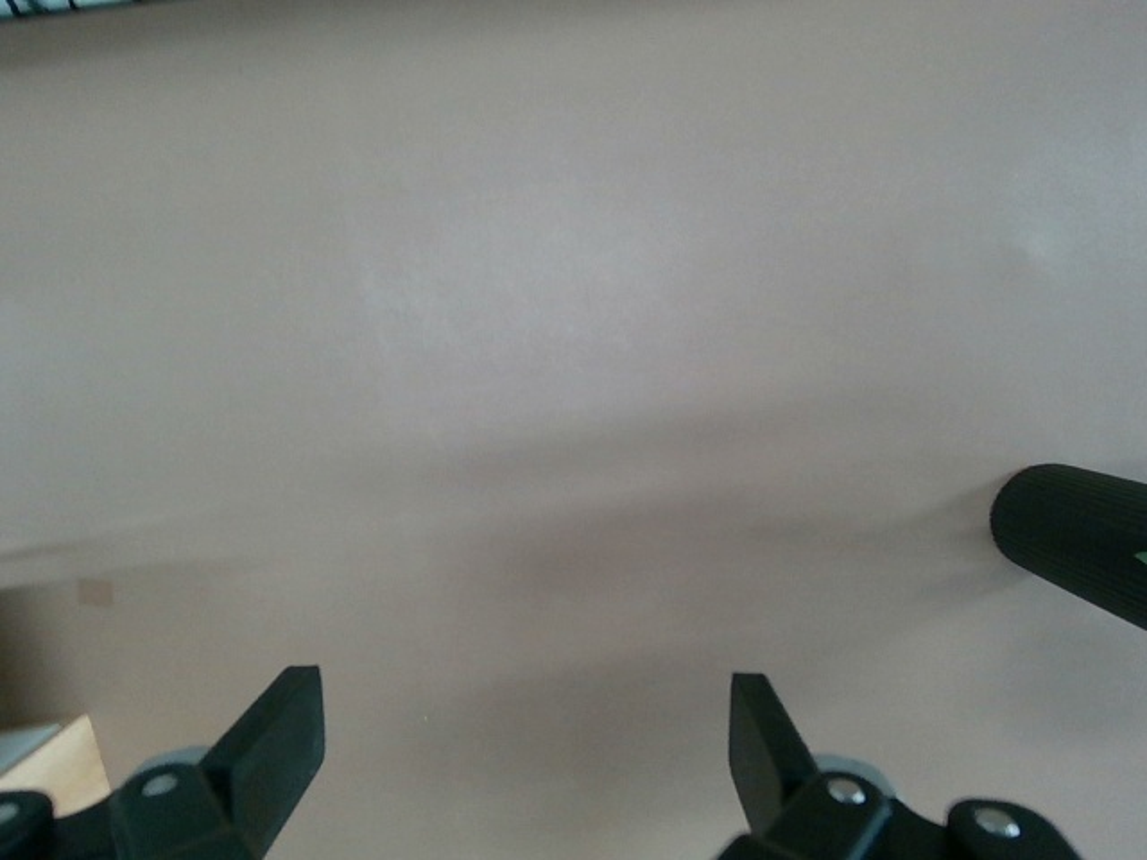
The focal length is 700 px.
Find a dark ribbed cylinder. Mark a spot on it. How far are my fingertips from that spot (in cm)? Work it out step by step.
Where the fingertips would meet: at (532, 685), depth: about 16.4 cm
Dark ribbed cylinder: at (1076, 540), depth: about 49.9 cm
Forward = object depth - fingertip depth = 49.9 - 16.4 = 33.5 cm
Right of the fingertips: about 37.3 cm
Down from the fingertips: about 1.8 cm
Total distance = sqrt(forward^2 + right^2 + down^2) = sqrt(33.5^2 + 37.3^2 + 1.8^2) = 50.2 cm
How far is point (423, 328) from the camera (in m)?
0.57
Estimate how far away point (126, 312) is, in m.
0.56
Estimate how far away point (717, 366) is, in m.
0.58
